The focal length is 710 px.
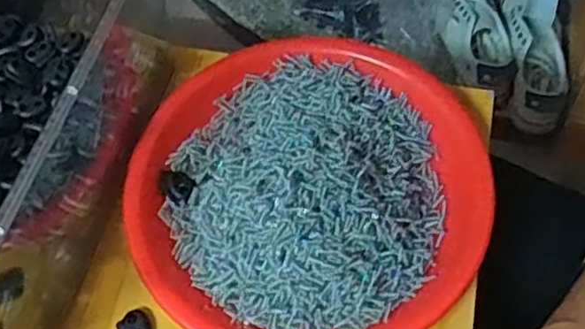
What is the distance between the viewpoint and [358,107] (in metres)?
0.483

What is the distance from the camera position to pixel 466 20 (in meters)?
1.065

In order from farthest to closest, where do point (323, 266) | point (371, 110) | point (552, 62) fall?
point (552, 62) > point (371, 110) > point (323, 266)

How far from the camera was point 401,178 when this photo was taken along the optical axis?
0.460 m

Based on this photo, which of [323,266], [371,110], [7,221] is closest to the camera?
[7,221]

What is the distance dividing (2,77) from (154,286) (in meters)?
0.211

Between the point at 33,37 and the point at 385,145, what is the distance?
279mm

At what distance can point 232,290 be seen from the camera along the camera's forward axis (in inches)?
16.90

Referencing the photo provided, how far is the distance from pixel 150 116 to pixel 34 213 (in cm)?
10.6

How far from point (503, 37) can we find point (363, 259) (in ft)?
2.381

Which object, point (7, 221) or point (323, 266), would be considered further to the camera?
point (323, 266)

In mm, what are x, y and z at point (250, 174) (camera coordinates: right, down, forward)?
(-26, 6, 444)

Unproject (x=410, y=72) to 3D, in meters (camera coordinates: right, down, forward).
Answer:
(0.083, -0.065, 0.494)

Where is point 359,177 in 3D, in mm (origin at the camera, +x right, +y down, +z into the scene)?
(42, 8, 443)

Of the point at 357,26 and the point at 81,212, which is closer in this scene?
the point at 81,212

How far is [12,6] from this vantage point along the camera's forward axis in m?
0.545

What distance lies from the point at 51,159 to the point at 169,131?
0.078m

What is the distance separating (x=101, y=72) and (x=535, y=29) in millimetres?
759

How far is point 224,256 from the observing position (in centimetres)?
43.0

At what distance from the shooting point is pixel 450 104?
0.480 metres

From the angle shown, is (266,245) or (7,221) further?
(266,245)

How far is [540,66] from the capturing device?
3.433ft

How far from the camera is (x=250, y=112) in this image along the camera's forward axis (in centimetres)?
49.8
